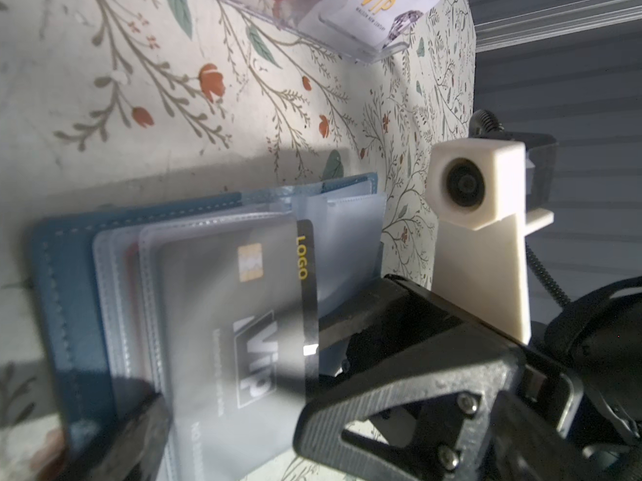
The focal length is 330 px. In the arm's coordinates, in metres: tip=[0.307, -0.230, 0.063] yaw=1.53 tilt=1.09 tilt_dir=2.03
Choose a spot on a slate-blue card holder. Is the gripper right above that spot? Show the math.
Slate-blue card holder: pixel (63, 295)
Going straight down, the gripper lands at: (302, 405)
Offset right in the image ≈ -0.043 m
Offset up in the image ≈ 0.035 m
Image right, in the arm's axes = (cos(yaw), sin(yaw)) = (cos(1.53), sin(1.53)) = (0.041, 0.999)
Image up, in the arm's axes = (-sin(yaw), cos(yaw)) = (-0.999, 0.041)
Move = offset right * image right + offset up * image up = -0.043 * (0.041, 0.999) + 0.035 * (-0.999, 0.041) = (-0.037, -0.042) m
New position = tip + move = (0.307, -0.230) + (-0.037, -0.042) = (0.270, -0.272) m
Distance to move = sqrt((-0.037)^2 + (-0.042)^2) = 0.056 m
Lined up (within 0.02 m)? 0.056 >= 0.02, so no
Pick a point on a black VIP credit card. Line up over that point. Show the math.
Black VIP credit card: pixel (249, 335)
Going straight down, the gripper lands at: (302, 405)
Offset right in the image ≈ 0.004 m
Offset up in the image ≈ 0.014 m
Image right, in the arm's axes = (cos(yaw), sin(yaw)) = (cos(1.53), sin(1.53)) = (0.041, 0.999)
Image up, in the arm's axes = (-sin(yaw), cos(yaw)) = (-0.999, 0.041)
Move = offset right * image right + offset up * image up = 0.004 * (0.041, 0.999) + 0.014 * (-0.999, 0.041) = (-0.014, 0.005) m
New position = tip + move = (0.307, -0.230) + (-0.014, 0.005) = (0.293, -0.225) m
Distance to move = sqrt((-0.014)^2 + 0.005^2) = 0.015 m
Already lined up (within 0.02 m)? 0.015 < 0.02, so yes
